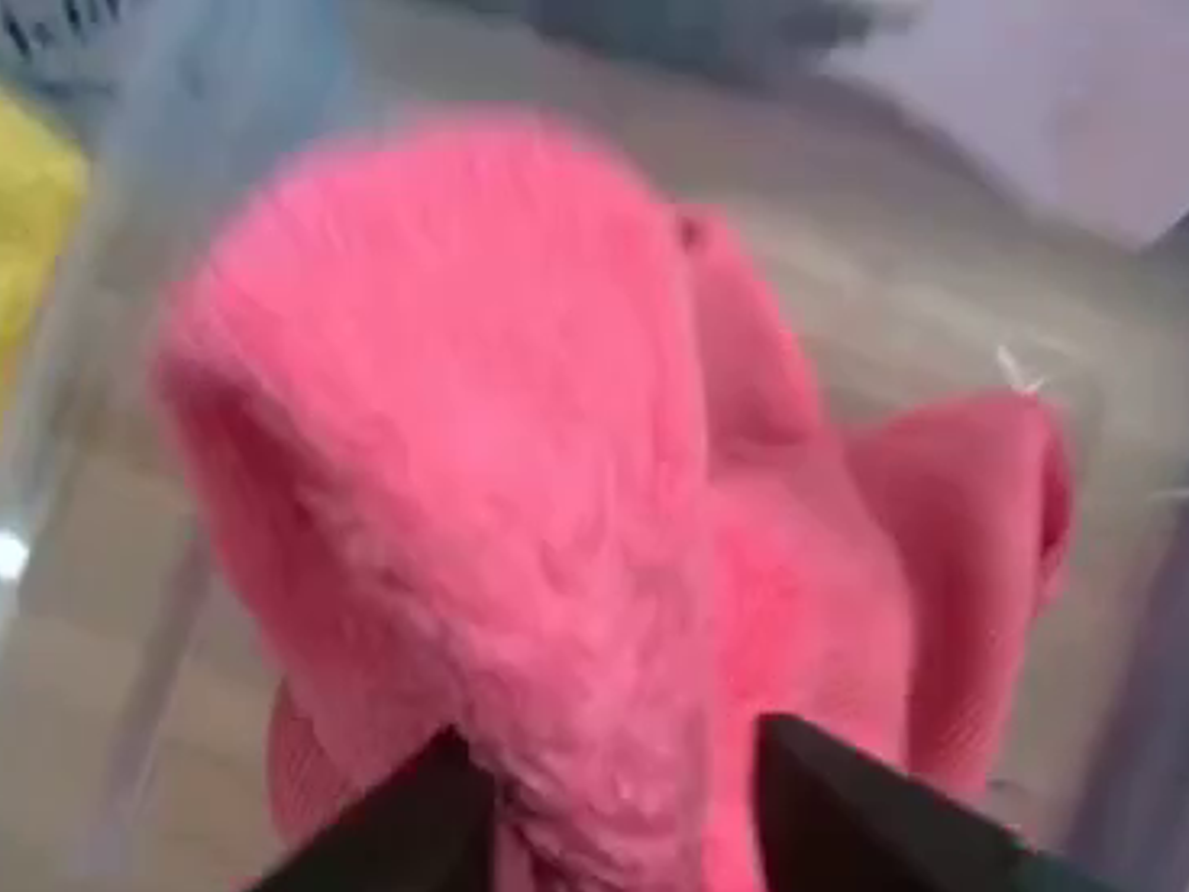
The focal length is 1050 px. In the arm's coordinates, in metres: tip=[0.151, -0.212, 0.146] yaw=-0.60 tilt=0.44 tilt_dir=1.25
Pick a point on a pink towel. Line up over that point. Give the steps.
Pink towel: at (554, 612)
Where the gripper would land: (639, 761)
Offset right in the picture ≈ -0.007 m
Offset up in the picture ≈ 0.014 m
Picture right, in the arm's axes = (cos(yaw), sin(yaw)) = (cos(-0.60), sin(-0.60)) = (0.825, -0.565)
Picture up, in the arm's axes = (-sin(yaw), cos(yaw)) = (0.565, 0.825)
Move = offset right · picture right + offset up · picture up = -0.007 · (0.825, -0.565) + 0.014 · (0.565, 0.825) = (0.002, 0.016) m
New position = tip + move = (0.151, -0.212) + (0.002, 0.016) = (0.153, -0.196) m
Length of the move = √(0.002² + 0.016²) = 0.016 m
Lined up to begin with (within 0.02 m)? 0.016 < 0.02, so yes
